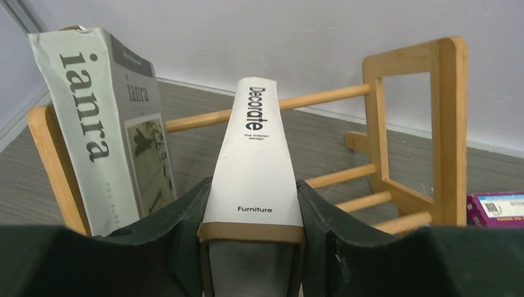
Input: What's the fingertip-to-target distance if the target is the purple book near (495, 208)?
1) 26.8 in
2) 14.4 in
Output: 2)
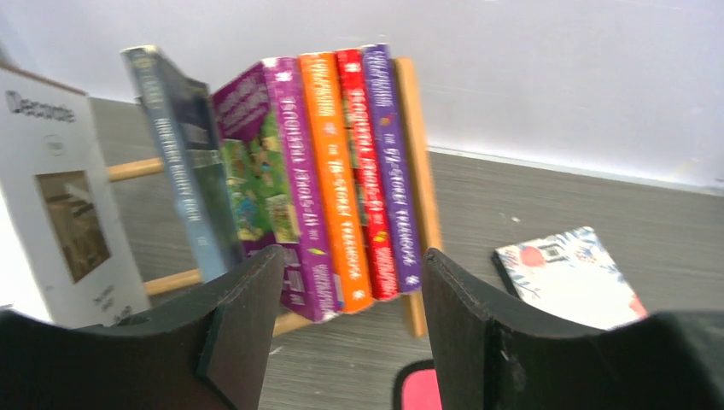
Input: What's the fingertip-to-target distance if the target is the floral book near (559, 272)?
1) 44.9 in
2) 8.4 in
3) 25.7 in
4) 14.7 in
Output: 4)
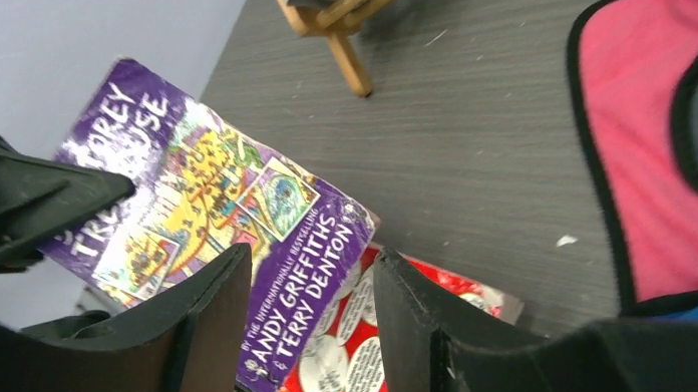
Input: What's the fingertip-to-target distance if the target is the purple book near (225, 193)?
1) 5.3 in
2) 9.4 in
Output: 1)
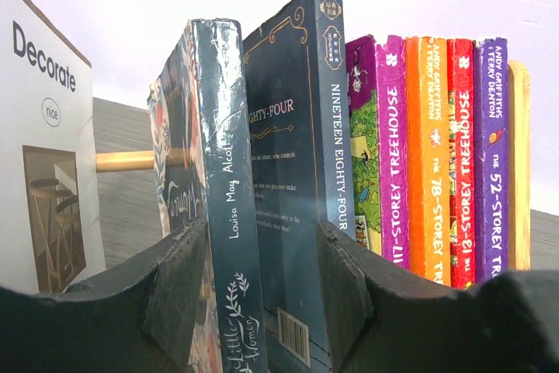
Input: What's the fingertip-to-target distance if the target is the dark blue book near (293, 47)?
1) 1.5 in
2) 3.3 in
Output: 2)
